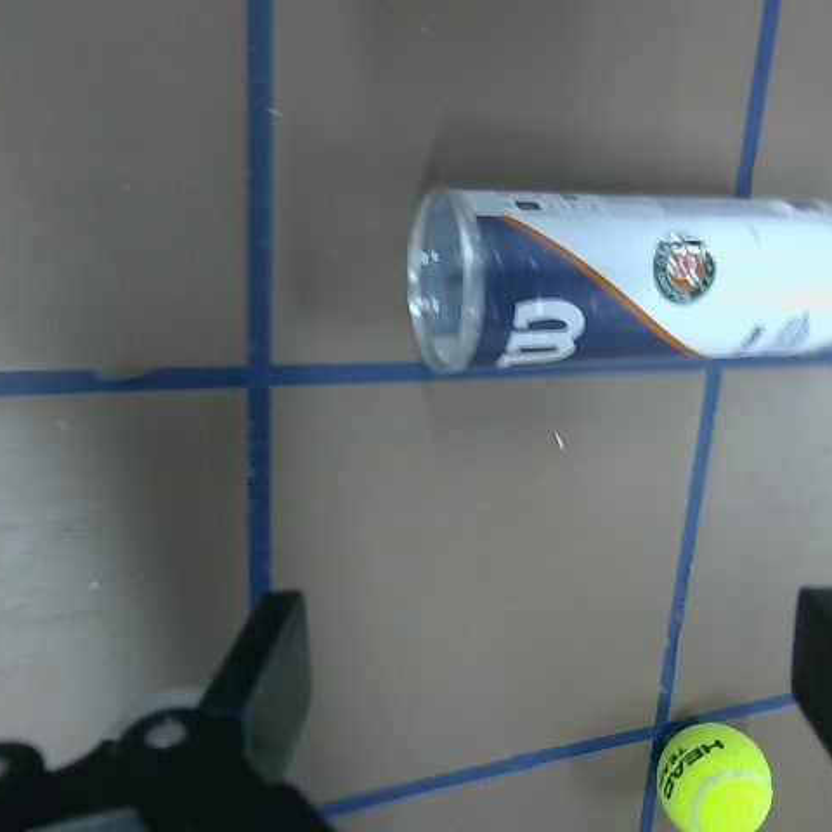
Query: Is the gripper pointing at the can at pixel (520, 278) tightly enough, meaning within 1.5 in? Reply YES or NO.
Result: NO
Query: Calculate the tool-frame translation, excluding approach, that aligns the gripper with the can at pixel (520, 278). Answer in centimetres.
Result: left by 0.4 / up by 5.8
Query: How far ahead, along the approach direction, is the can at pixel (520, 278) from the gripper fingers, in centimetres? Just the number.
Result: 16.0
